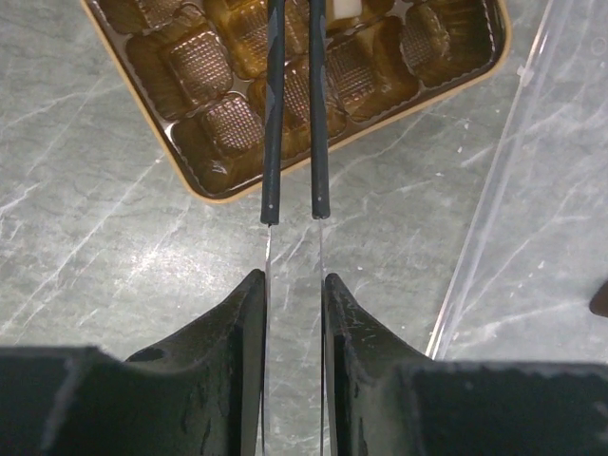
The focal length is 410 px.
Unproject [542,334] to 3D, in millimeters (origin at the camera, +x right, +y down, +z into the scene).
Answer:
(188, 84, 315)

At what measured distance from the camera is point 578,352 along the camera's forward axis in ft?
1.05

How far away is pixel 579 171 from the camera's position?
11.08 inches

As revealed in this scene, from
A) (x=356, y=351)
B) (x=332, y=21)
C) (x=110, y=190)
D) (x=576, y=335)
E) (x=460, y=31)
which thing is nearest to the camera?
(x=356, y=351)

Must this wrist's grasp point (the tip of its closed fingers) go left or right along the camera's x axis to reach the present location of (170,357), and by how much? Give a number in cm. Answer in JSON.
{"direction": "left", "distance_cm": 2.1}

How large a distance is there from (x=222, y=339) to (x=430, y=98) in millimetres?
170

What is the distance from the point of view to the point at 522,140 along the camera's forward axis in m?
0.27

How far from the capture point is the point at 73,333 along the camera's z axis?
28.6 centimetres

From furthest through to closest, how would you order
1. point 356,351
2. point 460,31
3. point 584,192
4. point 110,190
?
point 584,192
point 110,190
point 460,31
point 356,351

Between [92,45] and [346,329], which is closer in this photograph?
[346,329]

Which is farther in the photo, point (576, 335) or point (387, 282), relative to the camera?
point (576, 335)

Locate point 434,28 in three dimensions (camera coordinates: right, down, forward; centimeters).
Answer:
(7.8, -11.9, 24.3)

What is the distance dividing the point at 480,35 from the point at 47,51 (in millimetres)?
243

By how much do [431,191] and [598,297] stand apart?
0.528ft

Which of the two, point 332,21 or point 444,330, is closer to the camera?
point 332,21

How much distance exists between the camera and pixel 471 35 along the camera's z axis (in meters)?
0.22

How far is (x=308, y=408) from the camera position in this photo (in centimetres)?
31.6

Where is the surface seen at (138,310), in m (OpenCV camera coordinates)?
(-0.114, 0.057, 0.285)

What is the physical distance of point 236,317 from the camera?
97 mm

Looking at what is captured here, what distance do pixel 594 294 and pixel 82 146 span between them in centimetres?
37.9

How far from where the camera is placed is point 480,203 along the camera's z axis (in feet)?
0.92

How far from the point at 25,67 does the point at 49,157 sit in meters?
0.05

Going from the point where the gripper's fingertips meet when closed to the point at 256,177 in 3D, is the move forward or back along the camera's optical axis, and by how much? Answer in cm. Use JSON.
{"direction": "forward", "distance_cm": 6.9}

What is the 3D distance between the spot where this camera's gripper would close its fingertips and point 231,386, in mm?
74

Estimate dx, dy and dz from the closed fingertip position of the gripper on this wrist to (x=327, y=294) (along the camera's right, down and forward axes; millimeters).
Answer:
(9, 1, -32)

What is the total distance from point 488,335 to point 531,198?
10.9 centimetres

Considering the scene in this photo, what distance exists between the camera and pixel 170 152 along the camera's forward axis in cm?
20.4
